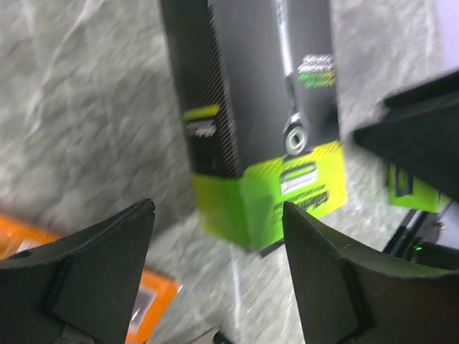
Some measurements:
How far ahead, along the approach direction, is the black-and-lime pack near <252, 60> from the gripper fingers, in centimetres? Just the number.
6.0
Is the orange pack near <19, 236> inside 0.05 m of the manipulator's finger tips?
nope
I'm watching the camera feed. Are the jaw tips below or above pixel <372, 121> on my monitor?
below
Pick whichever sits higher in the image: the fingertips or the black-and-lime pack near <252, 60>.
the black-and-lime pack near <252, 60>
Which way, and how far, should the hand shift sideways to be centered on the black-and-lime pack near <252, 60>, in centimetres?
1.8 right
